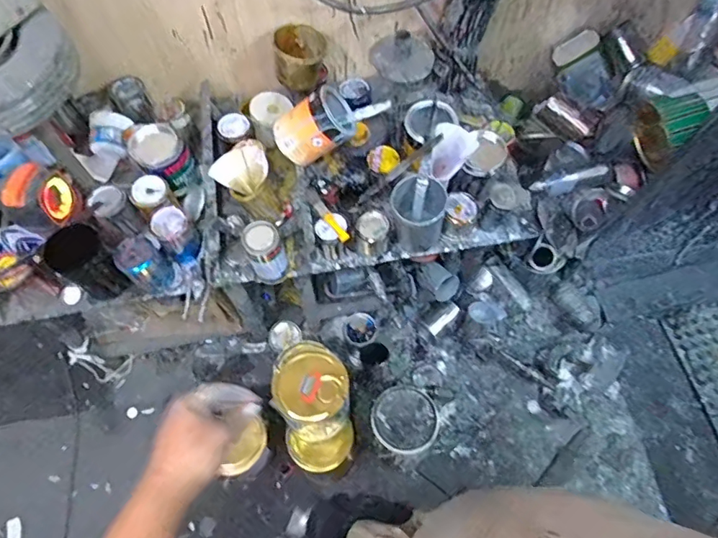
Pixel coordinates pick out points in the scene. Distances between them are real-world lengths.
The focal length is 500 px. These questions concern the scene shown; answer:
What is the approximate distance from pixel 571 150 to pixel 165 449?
1.30 m

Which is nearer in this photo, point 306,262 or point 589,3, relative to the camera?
point 306,262

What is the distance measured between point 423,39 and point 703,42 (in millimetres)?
711

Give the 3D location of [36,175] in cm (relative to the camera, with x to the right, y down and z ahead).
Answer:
(-58.1, -16.9, 89.5)

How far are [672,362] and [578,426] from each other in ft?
1.25

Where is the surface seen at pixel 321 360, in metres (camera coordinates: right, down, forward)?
(-0.084, 0.207, 1.119)

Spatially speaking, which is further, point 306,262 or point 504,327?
point 504,327

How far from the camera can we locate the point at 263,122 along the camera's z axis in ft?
3.47

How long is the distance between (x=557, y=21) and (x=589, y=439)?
3.661 ft

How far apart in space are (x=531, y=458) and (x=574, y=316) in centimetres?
45.9

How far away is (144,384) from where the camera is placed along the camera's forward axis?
148.3cm

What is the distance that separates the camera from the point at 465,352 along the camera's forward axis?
4.943 ft

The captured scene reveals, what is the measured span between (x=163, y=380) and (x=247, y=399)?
106.4cm

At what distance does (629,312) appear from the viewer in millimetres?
1567

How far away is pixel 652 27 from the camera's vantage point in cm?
126.9

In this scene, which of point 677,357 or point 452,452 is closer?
point 452,452

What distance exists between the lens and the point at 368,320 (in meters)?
1.43

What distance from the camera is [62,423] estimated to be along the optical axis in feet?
4.70

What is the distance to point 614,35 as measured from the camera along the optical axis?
1265 mm

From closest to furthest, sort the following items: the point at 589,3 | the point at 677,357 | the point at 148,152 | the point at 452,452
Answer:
1. the point at 148,152
2. the point at 589,3
3. the point at 452,452
4. the point at 677,357

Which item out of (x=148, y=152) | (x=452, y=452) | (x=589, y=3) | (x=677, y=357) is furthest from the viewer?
(x=677, y=357)

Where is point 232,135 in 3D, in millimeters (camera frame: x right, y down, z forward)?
(-262, -276, 1027)

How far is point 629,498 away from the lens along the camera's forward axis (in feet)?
4.43
